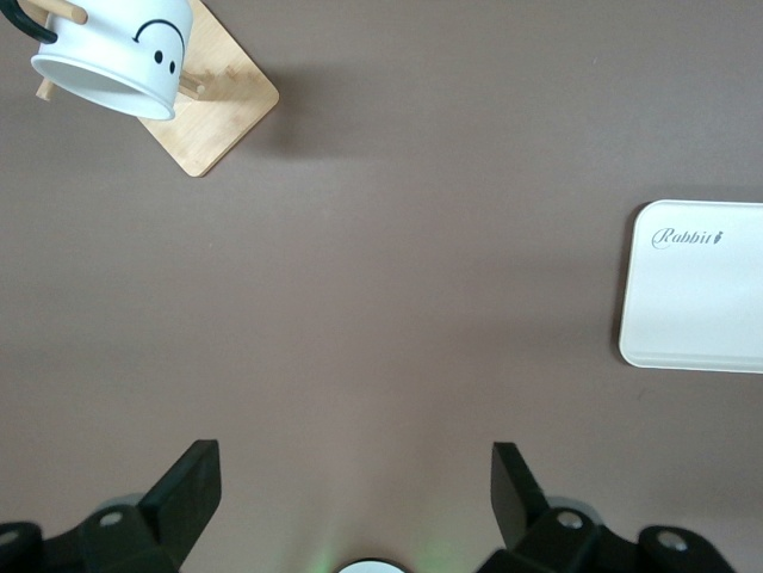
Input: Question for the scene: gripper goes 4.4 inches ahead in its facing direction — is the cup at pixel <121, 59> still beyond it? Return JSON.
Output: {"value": true}
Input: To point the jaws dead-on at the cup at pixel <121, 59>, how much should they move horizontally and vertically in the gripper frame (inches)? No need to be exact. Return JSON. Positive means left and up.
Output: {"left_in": 7, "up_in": 8}
